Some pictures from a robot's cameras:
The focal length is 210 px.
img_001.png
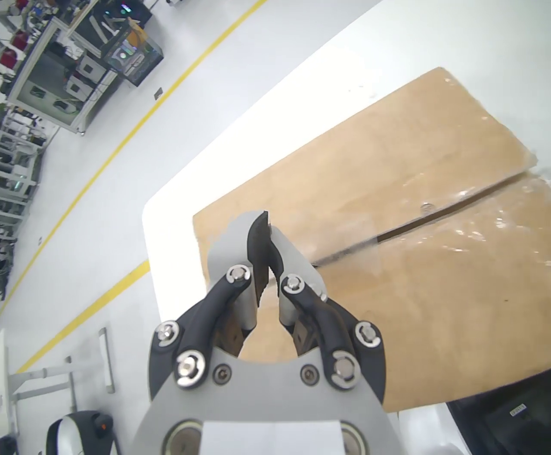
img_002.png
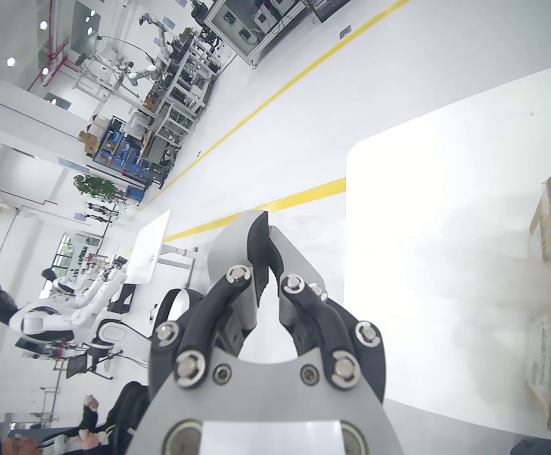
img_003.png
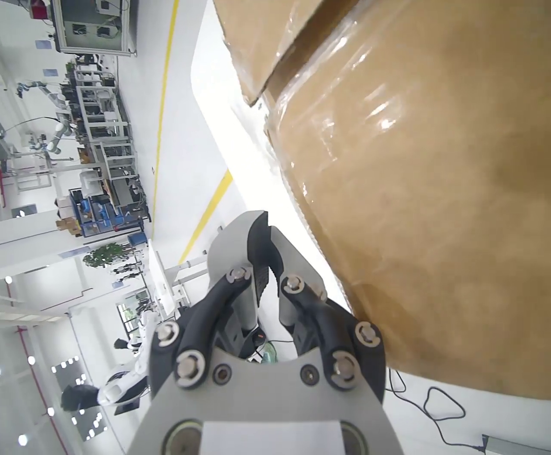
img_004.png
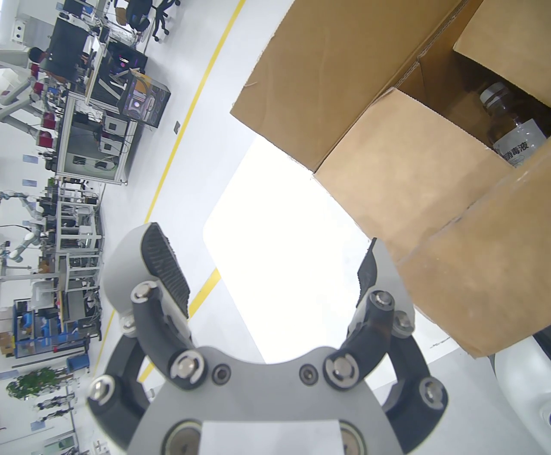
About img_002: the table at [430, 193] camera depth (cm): 40.6
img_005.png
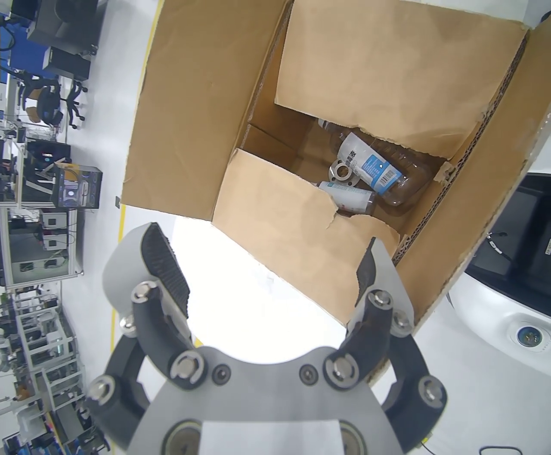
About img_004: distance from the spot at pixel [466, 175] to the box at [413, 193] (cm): 4.2
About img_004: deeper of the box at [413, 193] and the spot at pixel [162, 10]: spot at pixel [162, 10]
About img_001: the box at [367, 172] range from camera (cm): 18.2
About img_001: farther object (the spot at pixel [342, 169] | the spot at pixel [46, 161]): spot at pixel [46, 161]
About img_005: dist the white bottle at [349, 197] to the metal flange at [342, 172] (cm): 5.9
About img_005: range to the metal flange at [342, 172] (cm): 36.0
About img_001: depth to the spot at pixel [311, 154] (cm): 21.1
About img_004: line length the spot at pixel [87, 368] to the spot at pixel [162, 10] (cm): 736.3
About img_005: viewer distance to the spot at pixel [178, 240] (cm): 63.1
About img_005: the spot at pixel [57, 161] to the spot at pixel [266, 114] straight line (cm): 406.5
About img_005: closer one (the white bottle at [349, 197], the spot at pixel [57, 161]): white bottle at [349, 197]
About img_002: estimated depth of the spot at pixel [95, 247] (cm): 649.5
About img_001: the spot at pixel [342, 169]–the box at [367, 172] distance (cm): 2.3
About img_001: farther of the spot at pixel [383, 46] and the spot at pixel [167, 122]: spot at pixel [167, 122]
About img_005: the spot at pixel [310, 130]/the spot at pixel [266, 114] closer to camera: spot at pixel [266, 114]
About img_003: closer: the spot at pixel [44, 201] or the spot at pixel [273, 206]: spot at pixel [273, 206]
